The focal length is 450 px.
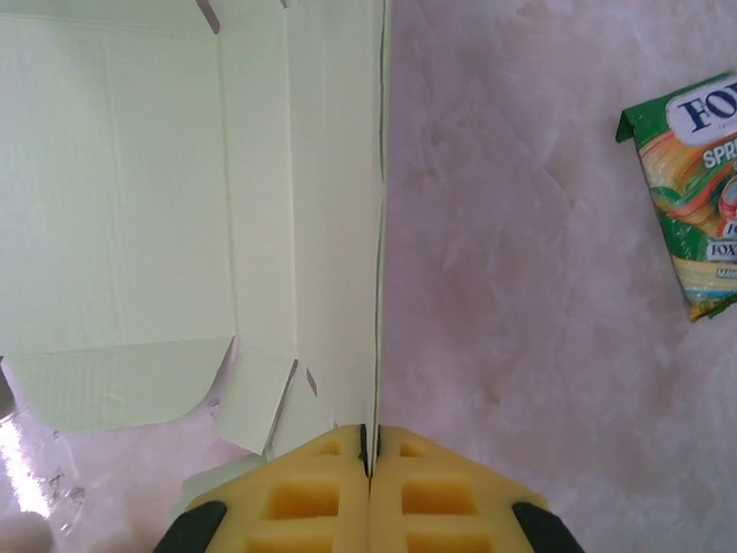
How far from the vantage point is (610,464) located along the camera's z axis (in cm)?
28.9

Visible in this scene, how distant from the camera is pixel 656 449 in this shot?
0.981 ft

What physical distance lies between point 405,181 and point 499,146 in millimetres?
63

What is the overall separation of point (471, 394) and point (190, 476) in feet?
0.511

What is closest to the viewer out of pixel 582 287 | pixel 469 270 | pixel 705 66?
pixel 469 270

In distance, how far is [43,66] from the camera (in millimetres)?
193

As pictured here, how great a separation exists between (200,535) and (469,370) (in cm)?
22.2

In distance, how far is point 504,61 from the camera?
0.269 metres

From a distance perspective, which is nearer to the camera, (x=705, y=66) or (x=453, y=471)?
(x=453, y=471)

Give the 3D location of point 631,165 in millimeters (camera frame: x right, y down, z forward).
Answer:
(172, -76, 294)

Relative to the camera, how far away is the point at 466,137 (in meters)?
0.262

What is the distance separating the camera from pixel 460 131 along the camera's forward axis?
0.261m

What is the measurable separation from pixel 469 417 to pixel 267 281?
13.9 centimetres

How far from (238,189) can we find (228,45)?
67 millimetres

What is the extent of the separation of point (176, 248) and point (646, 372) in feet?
0.973

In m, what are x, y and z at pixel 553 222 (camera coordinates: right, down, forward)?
(0.113, -0.036, 0.277)

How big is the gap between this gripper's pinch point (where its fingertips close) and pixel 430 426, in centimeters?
17.2

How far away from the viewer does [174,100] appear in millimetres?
208

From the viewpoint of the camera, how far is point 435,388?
0.840ft

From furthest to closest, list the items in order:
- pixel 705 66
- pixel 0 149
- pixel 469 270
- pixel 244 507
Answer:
pixel 705 66 > pixel 469 270 > pixel 0 149 > pixel 244 507

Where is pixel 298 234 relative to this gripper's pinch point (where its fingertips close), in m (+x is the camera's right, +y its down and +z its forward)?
(-0.032, -0.057, 0.112)

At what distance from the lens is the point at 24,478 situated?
0.661 ft

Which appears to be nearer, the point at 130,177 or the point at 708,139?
the point at 130,177

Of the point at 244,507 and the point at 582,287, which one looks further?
the point at 582,287

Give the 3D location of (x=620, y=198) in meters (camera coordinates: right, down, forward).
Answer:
(0.163, -0.054, 0.291)

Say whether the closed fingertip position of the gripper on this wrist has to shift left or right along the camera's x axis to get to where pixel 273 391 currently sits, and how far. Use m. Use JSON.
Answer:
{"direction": "left", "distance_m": 0.045}

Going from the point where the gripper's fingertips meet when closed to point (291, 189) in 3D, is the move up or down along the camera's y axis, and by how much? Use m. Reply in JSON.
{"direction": "up", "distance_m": 0.078}
